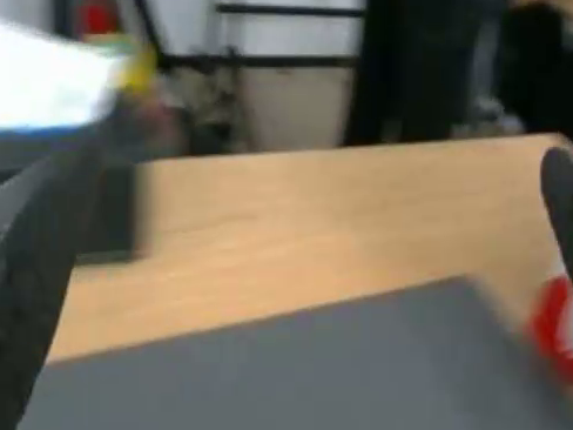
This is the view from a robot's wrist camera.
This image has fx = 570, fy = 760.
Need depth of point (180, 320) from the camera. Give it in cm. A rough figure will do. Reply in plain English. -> Roughly 52 cm.
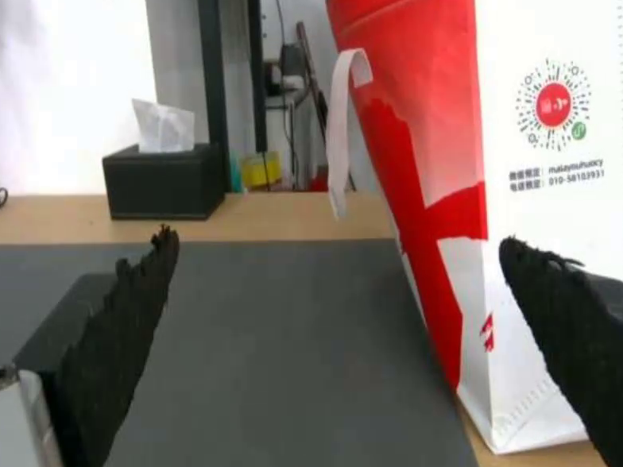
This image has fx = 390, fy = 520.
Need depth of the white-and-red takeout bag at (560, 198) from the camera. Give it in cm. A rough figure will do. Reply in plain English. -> Roughly 26 cm.
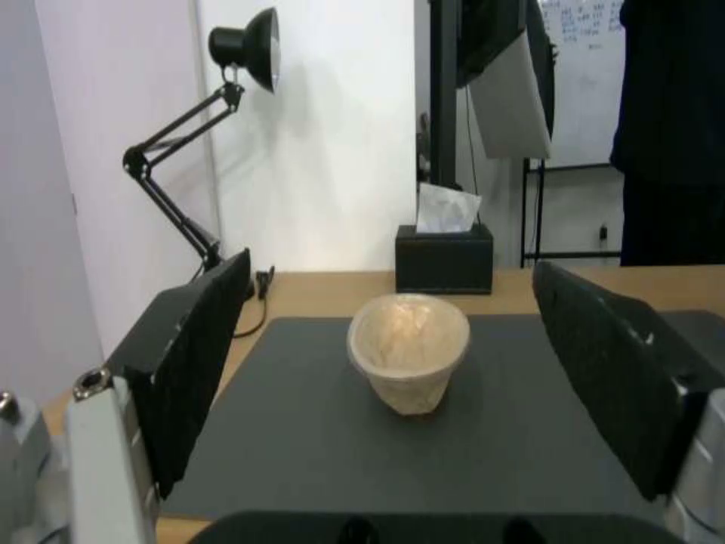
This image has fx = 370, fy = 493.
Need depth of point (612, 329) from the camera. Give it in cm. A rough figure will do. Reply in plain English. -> Roughly 9 cm.
